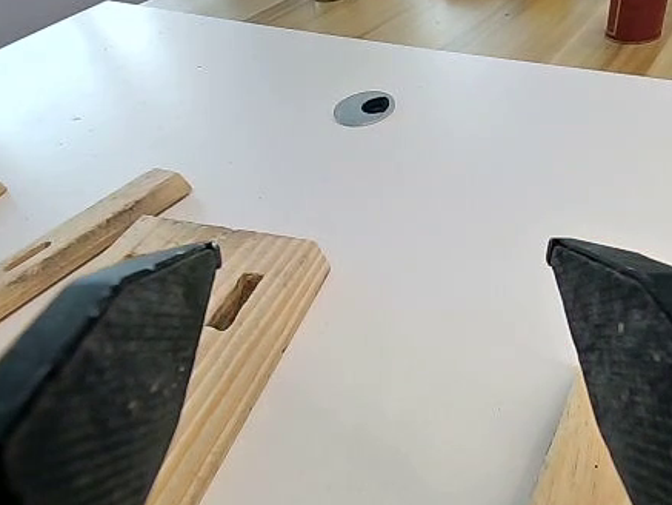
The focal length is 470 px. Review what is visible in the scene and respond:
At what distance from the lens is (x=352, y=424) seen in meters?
0.219

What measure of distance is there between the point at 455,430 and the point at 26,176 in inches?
18.31

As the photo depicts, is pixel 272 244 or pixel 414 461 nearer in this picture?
pixel 414 461

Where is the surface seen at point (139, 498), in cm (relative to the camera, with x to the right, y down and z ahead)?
(-3.0, 3.7, 7.5)

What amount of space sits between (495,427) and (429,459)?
3.2cm

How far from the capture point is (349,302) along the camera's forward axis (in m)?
0.272

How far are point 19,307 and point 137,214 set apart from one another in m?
0.096

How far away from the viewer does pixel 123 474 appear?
0.071m

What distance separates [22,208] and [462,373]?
0.405 m

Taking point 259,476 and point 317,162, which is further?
point 317,162

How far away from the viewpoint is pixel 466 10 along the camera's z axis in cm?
56.6

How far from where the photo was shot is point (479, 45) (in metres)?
0.494

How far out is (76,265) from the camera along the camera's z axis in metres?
0.346

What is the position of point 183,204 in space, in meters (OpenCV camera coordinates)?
(-0.121, -0.039, 0.385)

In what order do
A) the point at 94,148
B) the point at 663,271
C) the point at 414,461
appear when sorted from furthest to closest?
the point at 94,148
the point at 414,461
the point at 663,271

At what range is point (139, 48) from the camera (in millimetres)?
677

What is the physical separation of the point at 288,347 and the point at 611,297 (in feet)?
0.667

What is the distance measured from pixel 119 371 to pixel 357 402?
0.172 m

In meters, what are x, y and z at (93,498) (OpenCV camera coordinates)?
(-0.031, 0.032, 0.065)

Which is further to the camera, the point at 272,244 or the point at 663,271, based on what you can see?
the point at 272,244

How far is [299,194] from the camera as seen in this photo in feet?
1.186

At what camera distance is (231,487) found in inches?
8.38

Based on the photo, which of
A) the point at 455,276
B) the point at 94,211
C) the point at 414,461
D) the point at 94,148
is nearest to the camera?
the point at 414,461
